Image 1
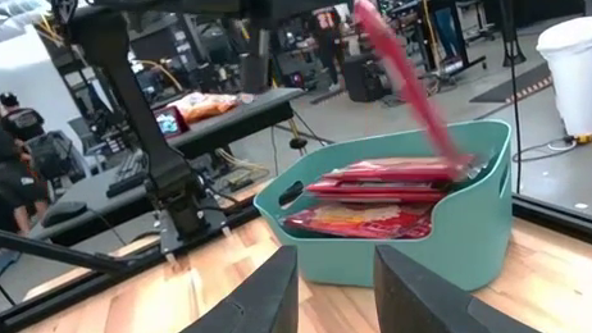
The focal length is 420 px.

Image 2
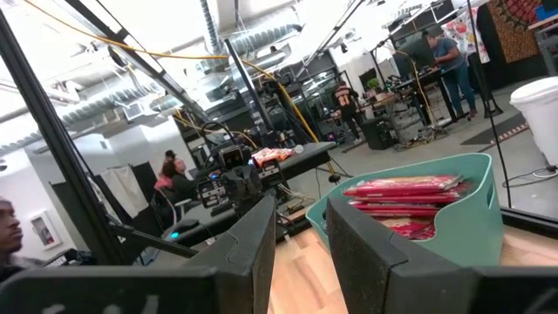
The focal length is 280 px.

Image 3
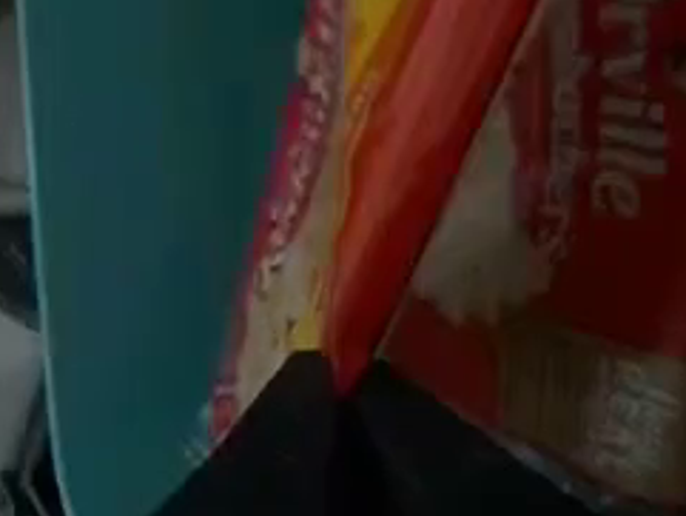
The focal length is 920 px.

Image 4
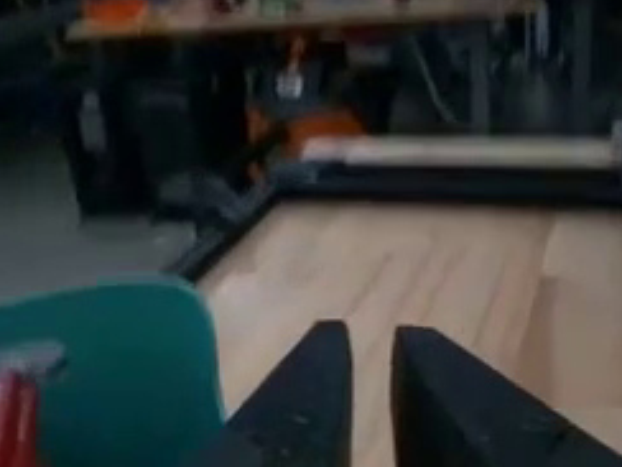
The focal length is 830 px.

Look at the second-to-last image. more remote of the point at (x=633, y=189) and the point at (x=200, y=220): The point at (x=200, y=220).
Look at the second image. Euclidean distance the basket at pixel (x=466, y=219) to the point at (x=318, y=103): 195 inches.
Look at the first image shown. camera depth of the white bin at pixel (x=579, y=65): 86 inches.
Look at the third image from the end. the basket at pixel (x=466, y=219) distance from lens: 13 inches.
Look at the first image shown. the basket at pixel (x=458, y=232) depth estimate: 14 inches.
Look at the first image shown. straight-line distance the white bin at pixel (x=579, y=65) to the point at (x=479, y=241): 92 inches.
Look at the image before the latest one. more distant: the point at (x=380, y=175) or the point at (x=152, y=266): The point at (x=152, y=266).
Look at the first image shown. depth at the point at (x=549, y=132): 102 inches.
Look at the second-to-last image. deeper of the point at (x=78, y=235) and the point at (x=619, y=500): The point at (x=78, y=235).
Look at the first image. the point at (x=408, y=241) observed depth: 15 inches.
